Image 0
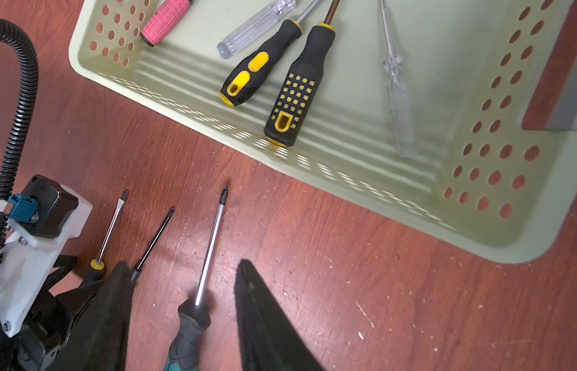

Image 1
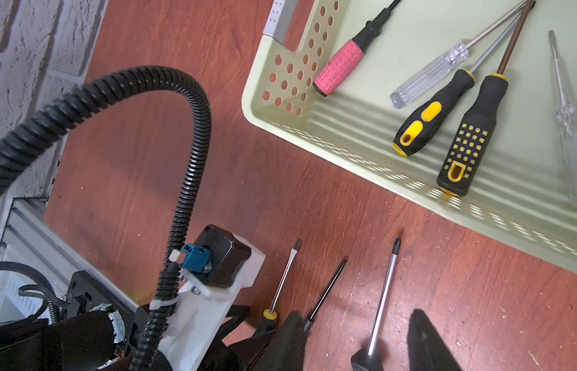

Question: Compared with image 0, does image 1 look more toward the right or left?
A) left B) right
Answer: A) left

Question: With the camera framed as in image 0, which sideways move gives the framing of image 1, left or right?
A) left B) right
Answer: A) left

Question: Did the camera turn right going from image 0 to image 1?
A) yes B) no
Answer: B) no

